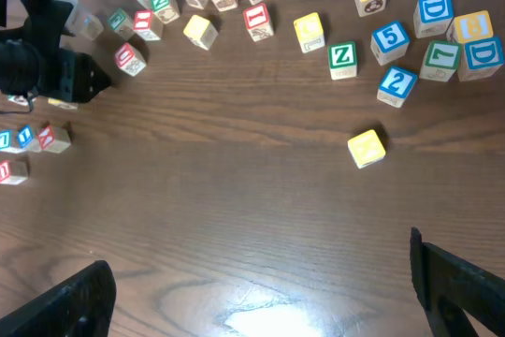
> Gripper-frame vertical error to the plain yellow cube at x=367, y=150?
1.8 inches down
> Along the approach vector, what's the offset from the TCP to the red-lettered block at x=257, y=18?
Around 14.0 inches
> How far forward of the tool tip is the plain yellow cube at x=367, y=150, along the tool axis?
Around 9.1 inches
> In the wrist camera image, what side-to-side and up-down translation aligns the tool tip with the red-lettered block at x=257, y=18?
0.1 inches to the right, 3.3 inches up
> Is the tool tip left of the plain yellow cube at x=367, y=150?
Yes
